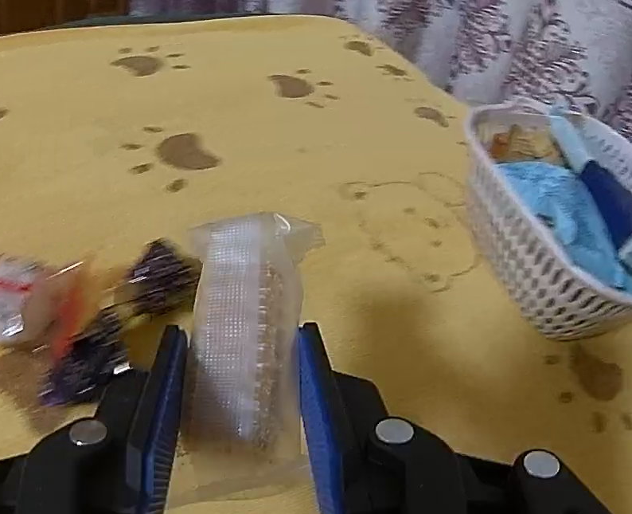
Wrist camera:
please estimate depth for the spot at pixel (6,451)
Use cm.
Roughly 15.3 cm.
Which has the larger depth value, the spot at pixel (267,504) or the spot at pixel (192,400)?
Looks like the spot at pixel (267,504).
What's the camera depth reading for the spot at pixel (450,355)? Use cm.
Roughly 24.0 cm.
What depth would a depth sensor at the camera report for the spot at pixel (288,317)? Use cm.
Around 12.2 cm.
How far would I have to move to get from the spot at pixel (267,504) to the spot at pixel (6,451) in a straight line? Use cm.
They're about 10.3 cm apart.
